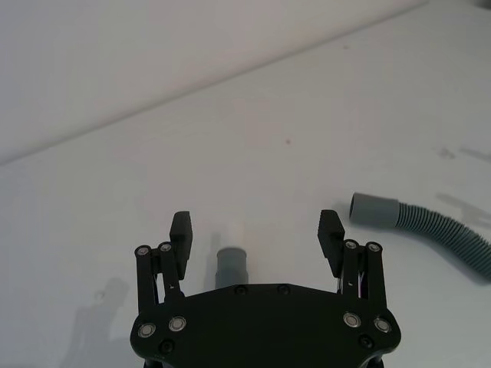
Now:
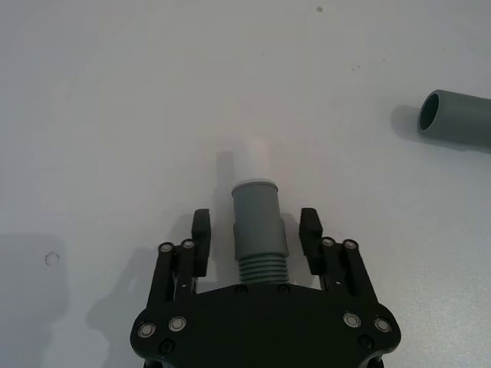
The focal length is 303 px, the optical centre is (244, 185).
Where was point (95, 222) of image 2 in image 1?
[131, 284]
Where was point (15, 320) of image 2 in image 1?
[74, 342]
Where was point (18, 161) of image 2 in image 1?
[92, 245]
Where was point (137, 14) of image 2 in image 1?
[173, 159]
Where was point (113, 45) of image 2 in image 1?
[156, 177]
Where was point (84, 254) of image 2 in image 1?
[121, 304]
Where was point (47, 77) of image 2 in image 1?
[116, 196]
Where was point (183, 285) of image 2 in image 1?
on the gripper
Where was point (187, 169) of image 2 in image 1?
[192, 254]
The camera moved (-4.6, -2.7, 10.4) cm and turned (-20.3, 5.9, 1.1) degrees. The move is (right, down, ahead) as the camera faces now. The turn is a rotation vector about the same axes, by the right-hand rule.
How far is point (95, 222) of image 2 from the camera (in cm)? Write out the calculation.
Match in image 1: (131, 284)
Lens distortion: small
Without the rotation = (131, 284) rotated by (20.3, -5.9, -1.1) degrees = (102, 177)
Shift in y = 177 − 222 = -45 px
Pixels from centre = 177 − 185 = -8 px
Depth = (focal length × move down − pixels from centre × move ahead) ÷ shift = (303 × (-2.7) − (-8) × 10.4) ÷ (-45) = (-818.1 − (-83.2)) ÷ (-45) = -734.9 ÷ (-45) = 16.3 cm
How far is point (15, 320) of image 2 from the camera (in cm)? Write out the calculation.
Match in image 1: (74, 342)
Lens distortion: small
Without the rotation = (74, 342) rotated by (20.3, -5.9, -1.1) degrees = (55, 231)
Shift in y = 231 − 320 = -89 px
Pixels from centre = 231 − 185 = 46 px
Depth = (focal length × move down − pixels from centre × move ahead) ÷ shift = (303 × (-2.7) − 46 × 10.4) ÷ (-89) = (-818.1 − 478.4) ÷ (-89) = -1296.5 ÷ (-89) = 14.6 cm
